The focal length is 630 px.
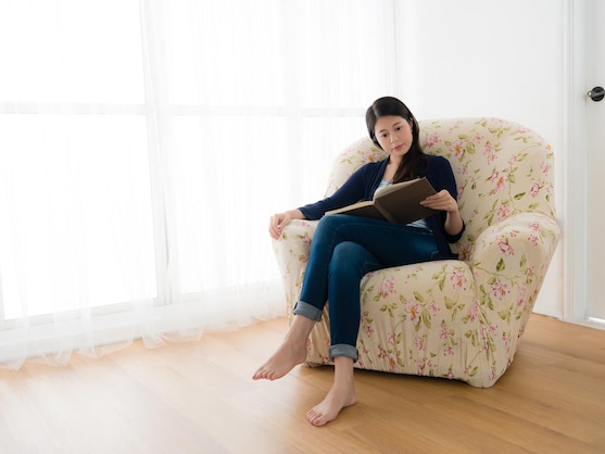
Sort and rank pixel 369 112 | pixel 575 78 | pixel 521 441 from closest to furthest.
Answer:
1. pixel 521 441
2. pixel 369 112
3. pixel 575 78

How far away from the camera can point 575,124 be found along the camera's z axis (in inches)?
114

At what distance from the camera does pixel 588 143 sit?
292 cm

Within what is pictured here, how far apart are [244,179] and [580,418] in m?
1.90

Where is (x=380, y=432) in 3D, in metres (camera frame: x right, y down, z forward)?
(0.22, 0.59, 1.79)

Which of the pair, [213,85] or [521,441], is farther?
[213,85]

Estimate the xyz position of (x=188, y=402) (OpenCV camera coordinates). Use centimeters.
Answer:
(-38, 59, 211)

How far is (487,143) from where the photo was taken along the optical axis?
8.27ft

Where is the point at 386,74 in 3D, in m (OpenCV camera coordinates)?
(0.50, -0.91, 3.74)

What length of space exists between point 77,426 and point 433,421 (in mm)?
1096

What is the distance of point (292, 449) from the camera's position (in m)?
1.71

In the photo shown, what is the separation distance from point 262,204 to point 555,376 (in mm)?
1638

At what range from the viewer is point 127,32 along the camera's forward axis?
2.84 metres

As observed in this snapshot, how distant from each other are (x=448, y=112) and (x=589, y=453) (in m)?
2.32

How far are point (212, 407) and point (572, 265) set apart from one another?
186 cm

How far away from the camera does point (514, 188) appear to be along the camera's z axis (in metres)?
2.36

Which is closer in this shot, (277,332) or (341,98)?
(277,332)

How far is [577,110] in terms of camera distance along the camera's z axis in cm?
290

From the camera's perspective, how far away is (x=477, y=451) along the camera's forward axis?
5.40 feet

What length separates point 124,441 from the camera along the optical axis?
1822 millimetres

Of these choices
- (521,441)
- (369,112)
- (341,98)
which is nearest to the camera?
(521,441)

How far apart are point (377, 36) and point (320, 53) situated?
458 mm

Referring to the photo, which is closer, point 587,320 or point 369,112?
point 369,112
